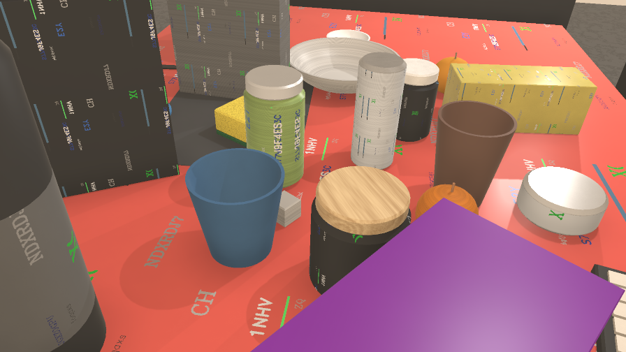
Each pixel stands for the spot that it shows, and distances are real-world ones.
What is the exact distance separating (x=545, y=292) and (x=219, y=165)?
296mm

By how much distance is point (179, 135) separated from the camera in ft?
2.119

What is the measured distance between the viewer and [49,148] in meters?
0.494

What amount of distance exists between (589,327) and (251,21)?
53.8 centimetres

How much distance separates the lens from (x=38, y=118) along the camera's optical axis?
473 millimetres

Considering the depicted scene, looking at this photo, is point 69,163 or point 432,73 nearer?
point 69,163

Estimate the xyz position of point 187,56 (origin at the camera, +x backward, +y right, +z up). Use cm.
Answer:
(-71.4, -18.6, 17.7)

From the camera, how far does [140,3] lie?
452 mm

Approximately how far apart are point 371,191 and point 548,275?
0.464 feet

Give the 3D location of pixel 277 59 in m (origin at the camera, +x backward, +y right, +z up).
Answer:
(-0.683, -0.050, 0.166)

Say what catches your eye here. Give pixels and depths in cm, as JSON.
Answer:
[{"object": "jar", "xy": [277, 116], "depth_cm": 49.4}, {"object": "bowl", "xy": [332, 61], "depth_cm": 84.1}, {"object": "cube", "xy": [288, 209], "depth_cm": 49.1}, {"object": "can", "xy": [377, 109], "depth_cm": 53.8}]

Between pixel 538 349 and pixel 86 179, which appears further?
pixel 86 179

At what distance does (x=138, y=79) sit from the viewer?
49.1 cm

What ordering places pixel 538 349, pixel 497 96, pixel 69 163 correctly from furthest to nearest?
pixel 497 96 > pixel 69 163 > pixel 538 349

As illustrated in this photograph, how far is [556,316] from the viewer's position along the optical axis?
304 mm

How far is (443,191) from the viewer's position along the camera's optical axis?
46.8cm

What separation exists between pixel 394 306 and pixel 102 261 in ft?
0.955

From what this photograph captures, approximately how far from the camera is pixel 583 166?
2.008ft
